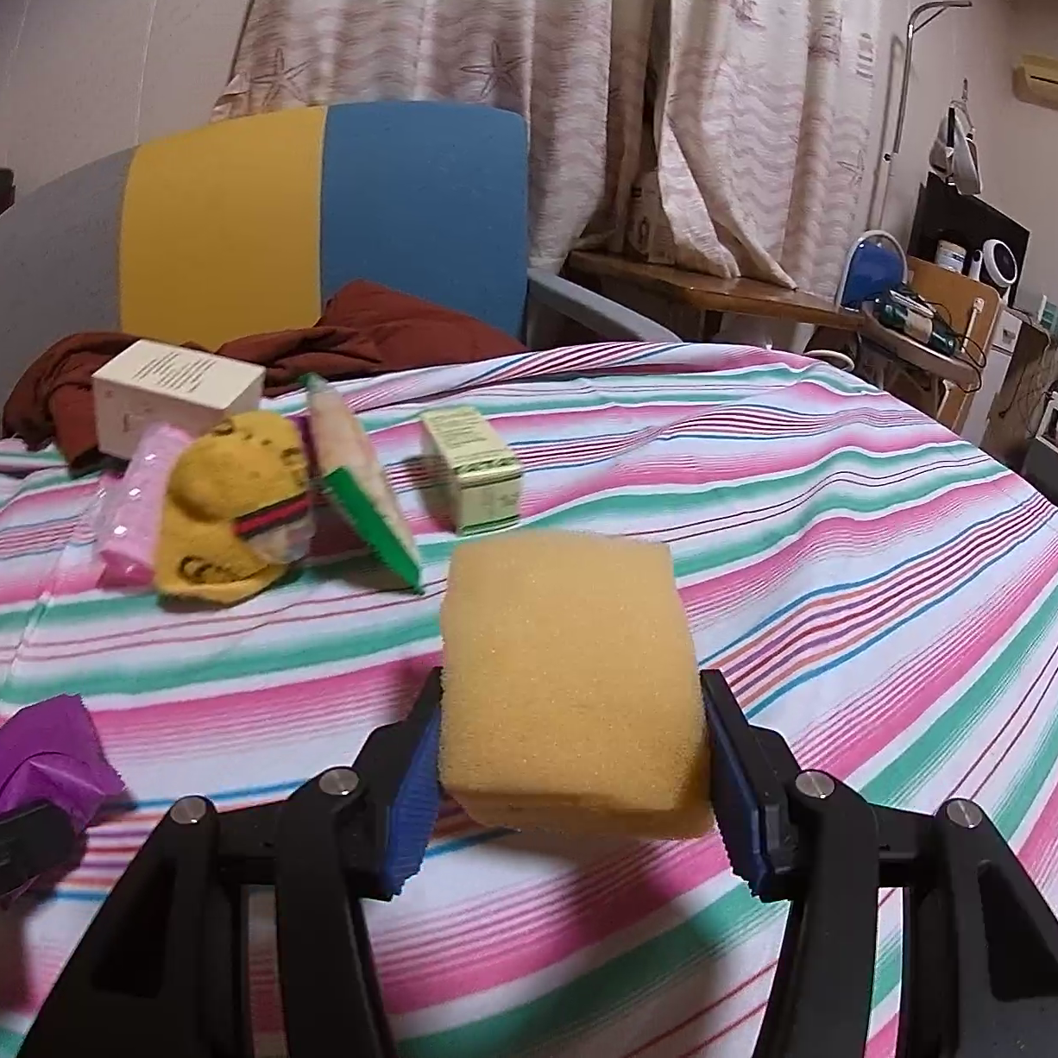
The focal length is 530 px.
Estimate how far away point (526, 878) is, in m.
0.114
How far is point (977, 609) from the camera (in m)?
0.225
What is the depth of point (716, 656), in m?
0.185
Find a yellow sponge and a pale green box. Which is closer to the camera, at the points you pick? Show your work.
Yellow sponge: at (569, 679), depth ≈ 10.6 cm
Pale green box: at (475, 472), depth ≈ 22.2 cm
Comparison: 10.6 < 22.2
Closer: yellow sponge
